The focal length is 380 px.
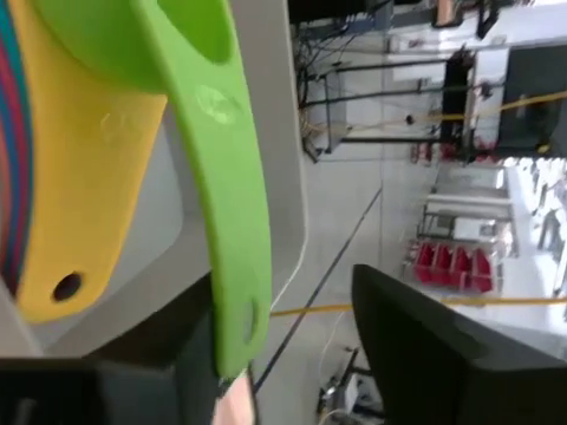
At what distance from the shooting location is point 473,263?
5072 millimetres

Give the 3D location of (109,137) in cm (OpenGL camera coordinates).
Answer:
(-4.4, 1.9, -9.3)

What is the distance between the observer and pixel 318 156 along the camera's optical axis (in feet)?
9.510

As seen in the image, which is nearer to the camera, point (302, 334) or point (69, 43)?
point (69, 43)

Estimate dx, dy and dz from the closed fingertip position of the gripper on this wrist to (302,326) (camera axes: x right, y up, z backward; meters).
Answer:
(0.139, -0.846, -2.807)

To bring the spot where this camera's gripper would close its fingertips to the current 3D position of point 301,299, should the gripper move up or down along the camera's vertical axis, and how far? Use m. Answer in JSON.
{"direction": "down", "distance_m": 0.633}

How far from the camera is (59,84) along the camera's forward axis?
0.080m

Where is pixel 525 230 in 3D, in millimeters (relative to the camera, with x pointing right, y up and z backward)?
(2910, -223, -4845)

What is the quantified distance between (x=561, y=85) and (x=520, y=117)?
0.247 metres

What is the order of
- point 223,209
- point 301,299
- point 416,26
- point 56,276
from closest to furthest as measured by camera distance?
point 223,209, point 56,276, point 416,26, point 301,299

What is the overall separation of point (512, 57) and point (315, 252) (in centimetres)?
181.4

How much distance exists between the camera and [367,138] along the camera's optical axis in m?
3.279

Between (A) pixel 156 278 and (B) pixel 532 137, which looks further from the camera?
(B) pixel 532 137

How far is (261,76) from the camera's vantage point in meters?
0.177

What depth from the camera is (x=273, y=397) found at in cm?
253.8

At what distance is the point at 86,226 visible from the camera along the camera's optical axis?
9.7 cm

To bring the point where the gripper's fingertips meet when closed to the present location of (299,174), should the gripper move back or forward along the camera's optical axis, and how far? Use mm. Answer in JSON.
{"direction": "forward", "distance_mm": 86}

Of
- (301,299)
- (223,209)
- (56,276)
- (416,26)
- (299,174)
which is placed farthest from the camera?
(301,299)

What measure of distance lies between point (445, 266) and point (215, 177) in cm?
559.8

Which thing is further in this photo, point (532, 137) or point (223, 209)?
point (532, 137)

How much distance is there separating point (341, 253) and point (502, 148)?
163.4 cm

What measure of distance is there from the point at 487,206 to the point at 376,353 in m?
5.537

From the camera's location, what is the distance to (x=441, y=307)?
8.0 cm

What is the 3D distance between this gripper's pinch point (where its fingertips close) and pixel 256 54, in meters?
0.111

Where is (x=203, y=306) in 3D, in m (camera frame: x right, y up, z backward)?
(-0.016, -0.019, -0.077)

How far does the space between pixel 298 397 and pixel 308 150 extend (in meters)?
1.888

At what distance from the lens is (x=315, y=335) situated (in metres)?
3.219
